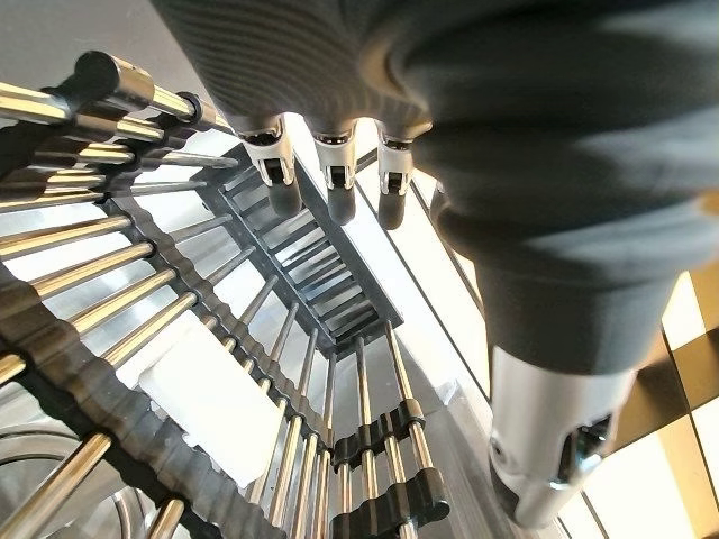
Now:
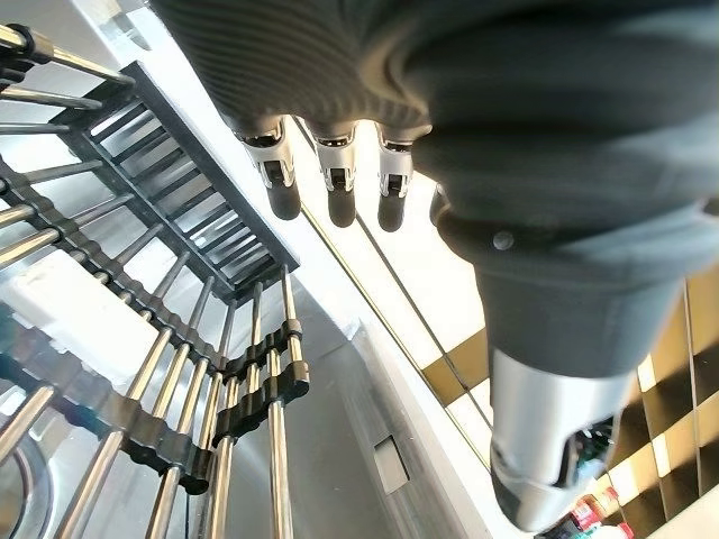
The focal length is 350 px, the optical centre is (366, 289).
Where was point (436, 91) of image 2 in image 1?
on the gripper
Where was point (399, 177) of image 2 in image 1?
on the gripper
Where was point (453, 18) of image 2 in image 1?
on the gripper
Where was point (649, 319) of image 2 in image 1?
on the gripper
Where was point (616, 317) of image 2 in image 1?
on the gripper
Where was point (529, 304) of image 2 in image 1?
on the gripper
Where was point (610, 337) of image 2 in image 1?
on the gripper
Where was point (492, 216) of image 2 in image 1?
on the gripper
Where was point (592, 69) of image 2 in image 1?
on the gripper
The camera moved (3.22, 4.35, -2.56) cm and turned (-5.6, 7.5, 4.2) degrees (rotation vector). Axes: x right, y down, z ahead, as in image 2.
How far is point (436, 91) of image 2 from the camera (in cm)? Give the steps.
In image 1: it moves with the camera, so can't triangulate
Depth ≈ 5.5 cm
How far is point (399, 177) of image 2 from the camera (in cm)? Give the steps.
In image 1: it moves with the camera, so can't triangulate
Depth ≈ 15.7 cm
